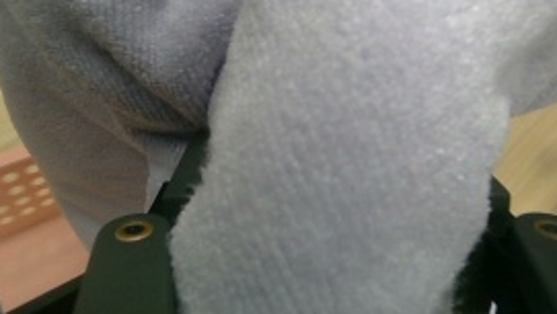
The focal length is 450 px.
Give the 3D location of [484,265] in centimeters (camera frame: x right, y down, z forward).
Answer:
(3.6, 1.9, 8.0)

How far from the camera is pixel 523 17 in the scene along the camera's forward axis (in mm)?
61

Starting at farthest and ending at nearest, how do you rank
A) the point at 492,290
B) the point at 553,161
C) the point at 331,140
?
the point at 553,161
the point at 492,290
the point at 331,140

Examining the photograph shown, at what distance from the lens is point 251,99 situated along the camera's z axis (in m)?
0.07

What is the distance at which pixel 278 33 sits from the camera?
0.206 ft

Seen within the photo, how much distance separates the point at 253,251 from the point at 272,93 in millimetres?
22

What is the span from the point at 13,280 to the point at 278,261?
0.34 meters

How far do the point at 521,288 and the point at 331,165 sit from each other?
3.6 centimetres

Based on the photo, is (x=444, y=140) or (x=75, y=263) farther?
(x=75, y=263)

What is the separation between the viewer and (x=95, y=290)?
0.06m

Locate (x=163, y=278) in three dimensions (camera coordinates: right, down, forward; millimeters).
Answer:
(-16, 17, 64)

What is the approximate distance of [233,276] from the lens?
6.3cm

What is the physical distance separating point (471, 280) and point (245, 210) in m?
0.04

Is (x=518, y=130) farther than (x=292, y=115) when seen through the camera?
Yes

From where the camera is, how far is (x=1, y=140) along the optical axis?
0.39 metres

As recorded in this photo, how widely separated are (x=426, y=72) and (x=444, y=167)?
13 mm

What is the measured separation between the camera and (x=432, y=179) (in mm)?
61

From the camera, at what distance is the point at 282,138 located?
0.199 ft

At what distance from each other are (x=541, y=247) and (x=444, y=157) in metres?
0.02

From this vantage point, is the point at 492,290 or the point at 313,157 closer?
the point at 313,157

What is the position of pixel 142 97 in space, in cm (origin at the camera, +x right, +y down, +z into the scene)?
(-2.7, -1.2, 8.9)

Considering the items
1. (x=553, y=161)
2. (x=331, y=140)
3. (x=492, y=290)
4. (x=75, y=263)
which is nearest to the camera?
(x=331, y=140)

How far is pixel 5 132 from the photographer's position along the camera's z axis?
15.56 inches
